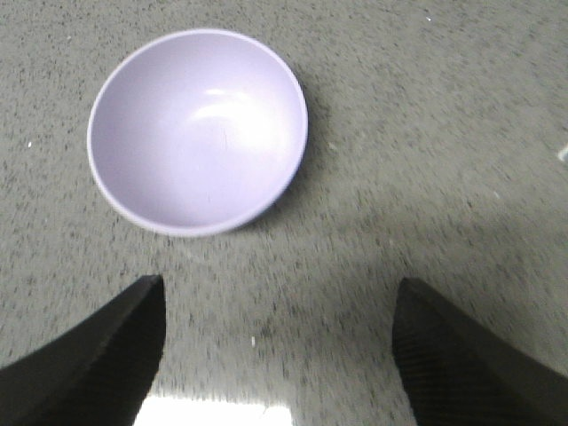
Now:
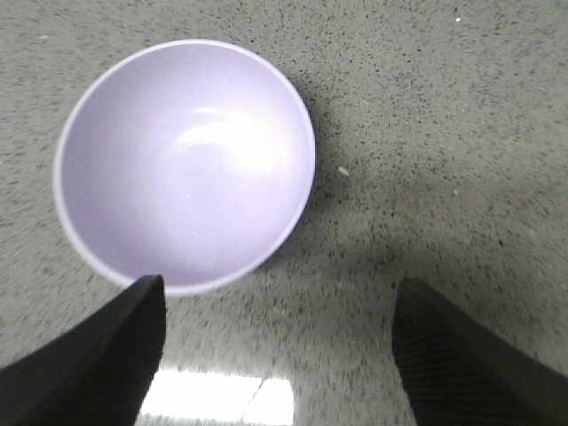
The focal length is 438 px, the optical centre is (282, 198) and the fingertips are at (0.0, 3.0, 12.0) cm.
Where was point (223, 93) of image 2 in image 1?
[229, 78]
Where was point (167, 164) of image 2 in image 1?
[180, 140]
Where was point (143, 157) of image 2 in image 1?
[159, 133]
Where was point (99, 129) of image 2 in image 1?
[122, 106]
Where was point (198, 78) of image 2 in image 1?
[207, 64]
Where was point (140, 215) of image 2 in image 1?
[158, 181]
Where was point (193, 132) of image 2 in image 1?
[202, 112]
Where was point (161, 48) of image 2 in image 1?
[176, 37]
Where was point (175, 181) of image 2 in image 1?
[187, 154]
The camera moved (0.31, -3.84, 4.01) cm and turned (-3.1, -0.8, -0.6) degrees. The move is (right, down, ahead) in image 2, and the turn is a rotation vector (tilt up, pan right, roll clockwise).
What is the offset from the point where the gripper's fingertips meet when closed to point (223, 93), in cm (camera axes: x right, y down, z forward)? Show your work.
In image 1: (229, 78)
Lens distortion: small
Without the rotation = (229, 78) rotated by (3.1, 0.8, 0.6) degrees = (236, 52)
Disparity in y = 52 − 93 = -41 px
Pixels from centre = 52 − 198 = -146 px
Depth = (focal length × move down − pixels from centre × move ahead) / disparity = (438 × (-3.84) − (-146) × 4.01) / (-41) = (-1681.92 − (-585.46)) / (-41) = -1096.46 / (-41) = 26.7 cm
Right of the camera = (x − centre x) × depth / focal length = (223 − 282) × 26.7 / 438 = -3.6 cm
Down from the camera = (y − centre y) × depth / focal length = (93 − 198) × 26.7 / 438 = -6.4 cm
Offset = (right, down, depth) − fingertips = (-3.6, -6.4, 26.7) − (0.0, 3.0, 12.0) = (-3.6, -9.4, 14.7) cm
Would closing now pinch that exact spot? no
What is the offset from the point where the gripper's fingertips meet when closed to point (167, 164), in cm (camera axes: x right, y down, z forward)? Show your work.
In image 1: (180, 140)
Lens distortion: small
Without the rotation = (180, 140) rotated by (3.1, 0.8, 0.6) degrees = (186, 115)
Disparity in y = 115 − 164 = -49 px
Pixels from centre = 115 − 198 = -83 px
Depth = (focal length × move down − pixels from centre × move ahead) / disparity = (438 × (-3.84) − (-83) × 4.01) / (-49) = (-1681.92 − (-332.83)) / (-49) = -1349.09 / (-49) = 27.5 cm
Right of the camera = (x − centre x) × depth / focal length = (167 − 282) × 27.5 / 438 = -7.2 cm
Down from the camera = (y − centre y) × depth / focal length = (164 − 198) × 27.5 / 438 = -2.1 cm
Offset = (right, down, depth) − fingertips = (-7.2, -2.1, 27.5) − (0.0, 3.0, 12.0) = (-7.2, -5.1, 15.5) cm
Would closing now pinch that exact spot? no
